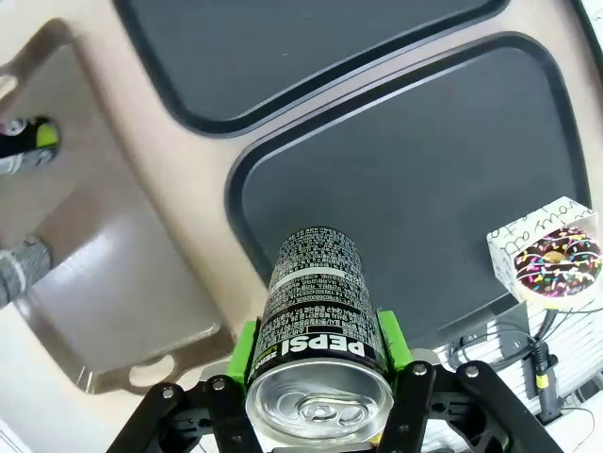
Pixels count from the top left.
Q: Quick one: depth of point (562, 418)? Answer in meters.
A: It's roughly 0.548 metres from the lens.
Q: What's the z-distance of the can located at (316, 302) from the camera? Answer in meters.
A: It's roughly 0.126 metres from the lens.
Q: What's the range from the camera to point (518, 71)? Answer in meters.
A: It's 0.242 metres away.
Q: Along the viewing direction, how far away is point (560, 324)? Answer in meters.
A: Close to 0.509 metres.
